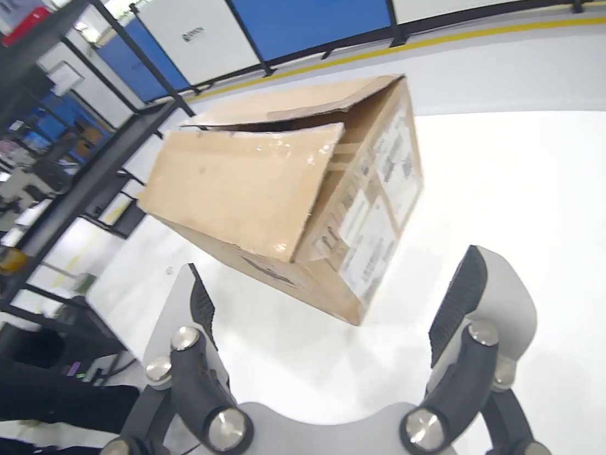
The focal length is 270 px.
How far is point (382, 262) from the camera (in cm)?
33.8
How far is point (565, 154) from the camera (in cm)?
33.0
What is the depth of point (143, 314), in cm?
49.9
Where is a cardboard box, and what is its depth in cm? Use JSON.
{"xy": [299, 188], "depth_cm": 22.6}
